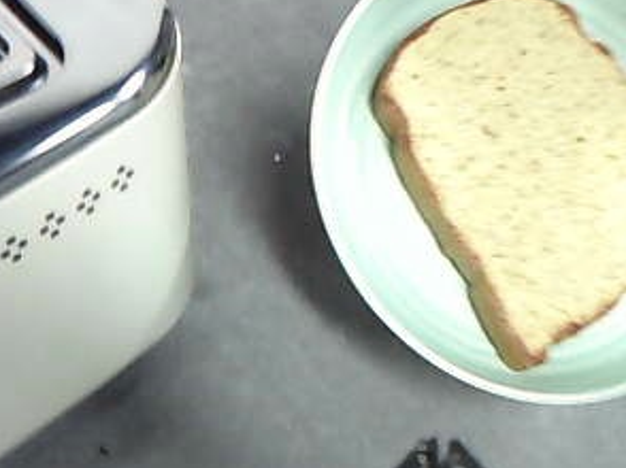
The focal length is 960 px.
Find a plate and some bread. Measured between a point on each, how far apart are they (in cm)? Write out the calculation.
Plate: at (388, 249), depth ≈ 45.4 cm
Bread: at (544, 186), depth ≈ 44.4 cm
Offset in the image plane ≈ 7.8 cm
Depth offset = 45.4 - 44.4 = 1.0 cm
Distance = √(offset in the image plane² + depth offset²) = √(7.8² + 1.0²) = 7.9 cm
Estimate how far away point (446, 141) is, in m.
0.442
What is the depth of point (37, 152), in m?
0.273
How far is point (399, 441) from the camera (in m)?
0.436
